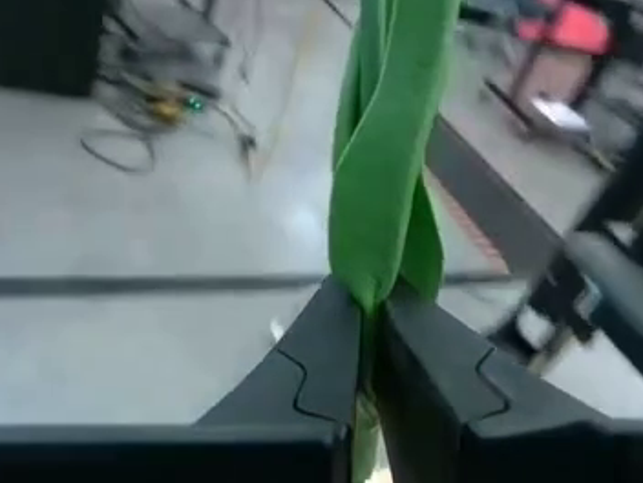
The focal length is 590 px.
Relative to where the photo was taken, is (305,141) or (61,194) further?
(305,141)

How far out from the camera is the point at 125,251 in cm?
182.6

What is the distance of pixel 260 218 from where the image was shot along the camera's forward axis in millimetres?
2203

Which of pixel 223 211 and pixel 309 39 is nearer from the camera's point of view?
pixel 223 211

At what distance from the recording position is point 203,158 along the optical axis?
7.839ft

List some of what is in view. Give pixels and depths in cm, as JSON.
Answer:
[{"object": "thin green stem", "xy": [391, 118], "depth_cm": 9.2}]

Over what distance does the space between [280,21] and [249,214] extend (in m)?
2.37

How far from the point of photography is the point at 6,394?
1344 mm

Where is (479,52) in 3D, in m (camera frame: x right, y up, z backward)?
(1.378, 1.651, -5.111)

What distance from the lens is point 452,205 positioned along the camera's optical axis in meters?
2.79

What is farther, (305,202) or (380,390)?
(305,202)

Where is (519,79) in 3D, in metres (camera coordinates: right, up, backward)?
(1.399, 1.143, -4.147)

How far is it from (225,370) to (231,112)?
151.4 cm

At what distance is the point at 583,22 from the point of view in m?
4.04

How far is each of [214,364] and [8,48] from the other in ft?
4.85

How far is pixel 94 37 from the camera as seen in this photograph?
223.1cm

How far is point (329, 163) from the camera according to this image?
270.2 cm

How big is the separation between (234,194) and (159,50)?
1.15m
